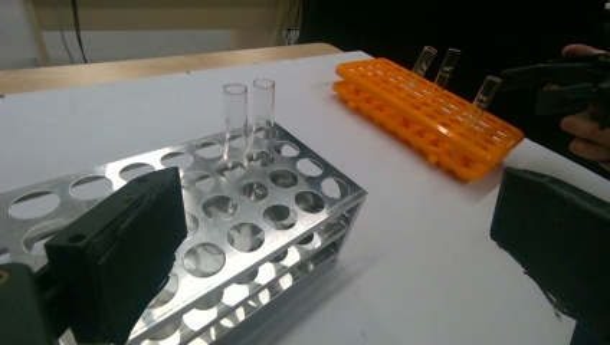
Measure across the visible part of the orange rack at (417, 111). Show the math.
Actual span ≈ 23.8 cm
Edges: (337, 70), (500, 160)
Span in pixels = √((500 − 337)² + (160 − 70)²) = 186 px
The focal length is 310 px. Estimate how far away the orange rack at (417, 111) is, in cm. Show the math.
Distance = focal length × actual span ÷ span in pixels = 310 × 23.8 ÷ 186 = 39.7 cm
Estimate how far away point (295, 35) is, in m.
1.829
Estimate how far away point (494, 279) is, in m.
0.268
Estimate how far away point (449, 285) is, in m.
0.254
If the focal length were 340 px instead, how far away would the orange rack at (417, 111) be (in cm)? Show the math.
Distance = focal length × actual span ÷ span in pixels = 340 × 23.8 ÷ 186 = 43.5 cm
